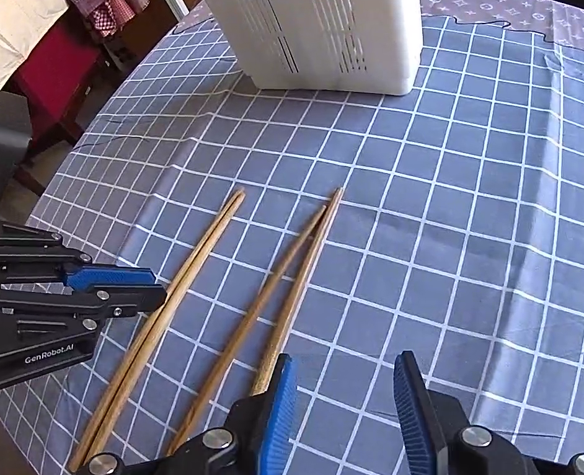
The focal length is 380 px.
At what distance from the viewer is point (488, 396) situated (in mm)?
151

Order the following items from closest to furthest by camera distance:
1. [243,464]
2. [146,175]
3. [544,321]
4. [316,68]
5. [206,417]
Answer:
[243,464], [544,321], [206,417], [316,68], [146,175]

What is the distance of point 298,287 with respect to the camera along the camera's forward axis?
20.7 centimetres

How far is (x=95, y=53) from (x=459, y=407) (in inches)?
64.26

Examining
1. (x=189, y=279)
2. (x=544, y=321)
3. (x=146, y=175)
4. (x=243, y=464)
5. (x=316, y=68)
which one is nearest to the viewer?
(x=243, y=464)

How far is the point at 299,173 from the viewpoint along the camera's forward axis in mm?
246

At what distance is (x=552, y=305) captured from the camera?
0.522 feet

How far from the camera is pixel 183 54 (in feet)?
1.27

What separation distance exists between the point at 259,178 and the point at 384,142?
0.280 feet

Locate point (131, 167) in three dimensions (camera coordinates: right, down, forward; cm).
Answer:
(-14.3, -6.3, 31.4)

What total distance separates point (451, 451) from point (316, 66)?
0.828 ft

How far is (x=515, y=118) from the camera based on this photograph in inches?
8.48

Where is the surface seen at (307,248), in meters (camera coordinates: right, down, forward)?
(0.009, 0.006, 0.220)

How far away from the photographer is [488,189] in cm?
20.0

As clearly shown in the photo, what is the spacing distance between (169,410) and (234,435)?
15.3 cm

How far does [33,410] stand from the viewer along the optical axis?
23.7cm

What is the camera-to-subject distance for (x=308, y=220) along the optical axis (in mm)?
228

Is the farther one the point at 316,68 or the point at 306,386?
the point at 316,68

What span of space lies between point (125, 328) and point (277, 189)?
139mm

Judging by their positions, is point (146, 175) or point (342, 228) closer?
point (342, 228)

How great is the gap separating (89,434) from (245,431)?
201 millimetres

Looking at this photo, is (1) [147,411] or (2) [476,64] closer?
(1) [147,411]

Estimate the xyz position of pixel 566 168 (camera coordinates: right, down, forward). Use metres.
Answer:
(0.166, -0.048, 0.189)
